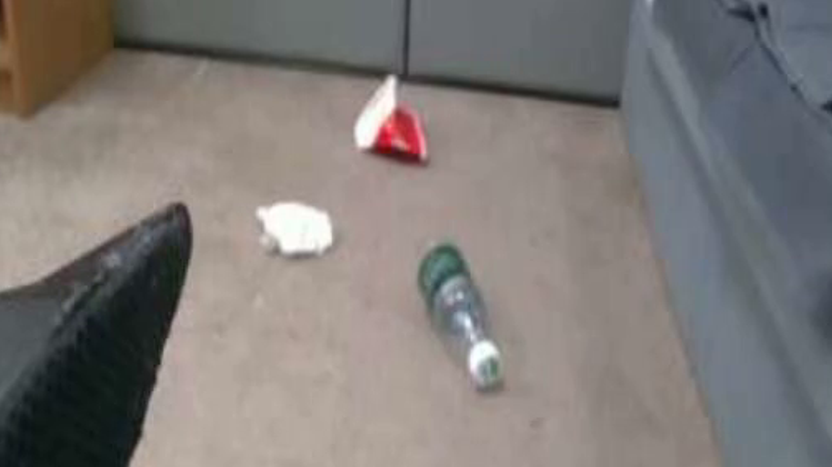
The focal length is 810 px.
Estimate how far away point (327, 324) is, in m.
0.88
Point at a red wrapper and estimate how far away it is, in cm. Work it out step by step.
Position in the image: (390, 131)
Edge pixels: (357, 120), (420, 120)
Apparent span = 420 - 357 = 63 px
Real span: about 9.9 cm
Depth = focal length * real span / apparent span = 810 * 9.9 / 63 = 127.3 cm
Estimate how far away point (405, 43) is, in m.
1.46
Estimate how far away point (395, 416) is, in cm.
77.4
